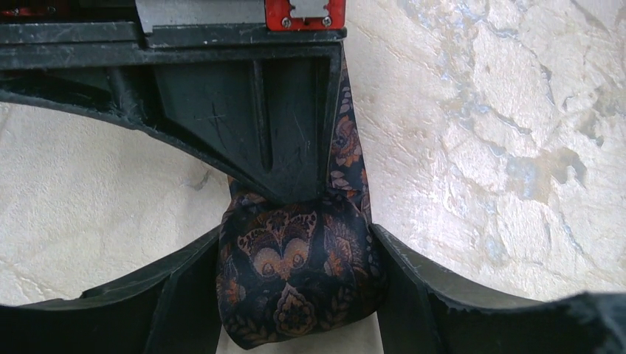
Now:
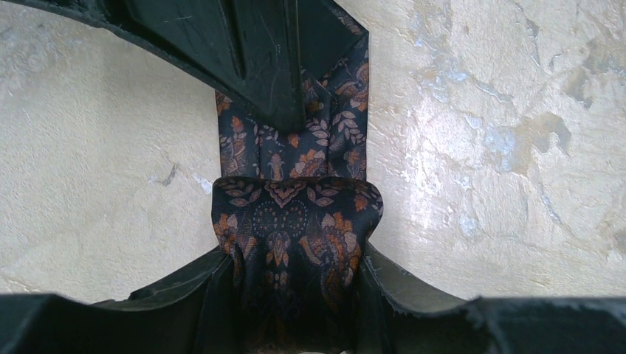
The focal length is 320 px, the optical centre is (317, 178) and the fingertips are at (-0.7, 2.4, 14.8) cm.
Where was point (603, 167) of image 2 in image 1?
[619, 201]
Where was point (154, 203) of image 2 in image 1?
[184, 206]
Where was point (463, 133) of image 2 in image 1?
[487, 160]
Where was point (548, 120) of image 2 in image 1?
[565, 154]
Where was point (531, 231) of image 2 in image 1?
[554, 259]
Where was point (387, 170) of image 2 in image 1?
[415, 190]
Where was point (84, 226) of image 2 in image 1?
[109, 225]
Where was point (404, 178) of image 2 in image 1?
[432, 199]
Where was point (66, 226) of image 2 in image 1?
[90, 224]
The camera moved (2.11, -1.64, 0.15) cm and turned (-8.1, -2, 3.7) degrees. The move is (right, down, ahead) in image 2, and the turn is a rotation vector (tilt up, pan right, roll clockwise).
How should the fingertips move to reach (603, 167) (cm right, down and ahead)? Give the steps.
Same point in image 1: (619, 201)
Lens distortion: small
With the camera's turn undone = (619, 201) rotated by (8.1, 2, -3.7) degrees = (642, 135)
Parallax in x = 642 - 603 = 39 px
Pixels from centre = 642 - 317 = 325 px
Depth = (focal length * move right - pixels from centre * move ahead) / parallax = (320 * 2.11 - 325 * 0.15) / 39 = (675.2 - 48.75) / 39 = 626.45 / 39 = 16.1 cm
Right of the camera ≈ 14.6 cm
Down from the camera ≈ -0.5 cm
Offset = (right, down, depth) - fingertips = (14.6, -0.5, 16.1) - (-0.7, 2.4, 14.8) = (15.3, -2.9, 1.3) cm
Between the fingers? no
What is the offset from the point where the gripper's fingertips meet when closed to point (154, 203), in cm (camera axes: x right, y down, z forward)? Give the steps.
Same point in image 1: (184, 206)
Lens distortion: small
With the camera's turn undone = (184, 206) rotated by (8.1, 2, -3.7) degrees = (198, 169)
Parallax in x = 198 - 154 = 44 px
Pixels from centre = 198 - 317 = -119 px
Depth = (focal length * move right - pixels from centre * move ahead) / parallax = (320 * 2.11 - (-119) * 0.15) / 44 = (675.2 - (-17.85)) / 44 = 693.05 / 44 = 15.8 cm
Right of the camera = (x - centre x) * depth / focal length = (154 - 317) * 15.8 / 320 = -8.0 cm
Down from the camera = (y - centre y) * depth / focal length = (203 - 178) * 15.8 / 320 = 1.2 cm
Offset = (right, down, depth) - fingertips = (-8.0, 1.2, 15.8) - (-0.7, 2.4, 14.8) = (-7.3, -1.2, 1.0) cm
Between the fingers? no
